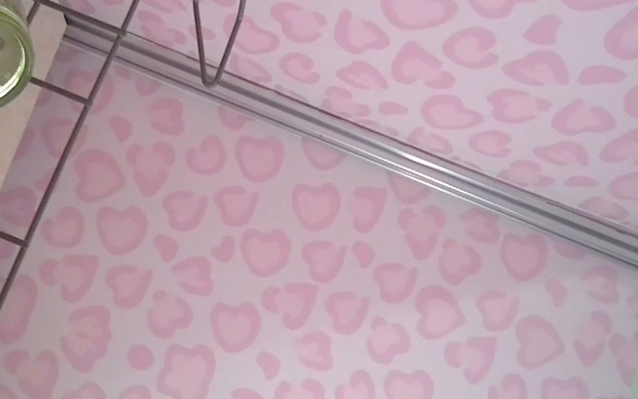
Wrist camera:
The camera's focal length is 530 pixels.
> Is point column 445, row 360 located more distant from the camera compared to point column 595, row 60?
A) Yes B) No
A) Yes
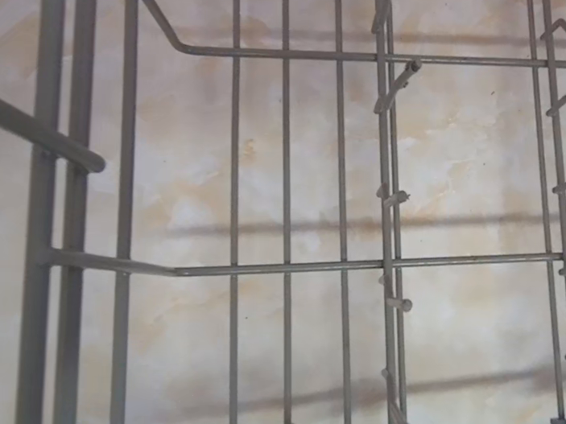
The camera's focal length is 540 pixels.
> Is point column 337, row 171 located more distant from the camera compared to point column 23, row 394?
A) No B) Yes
B) Yes
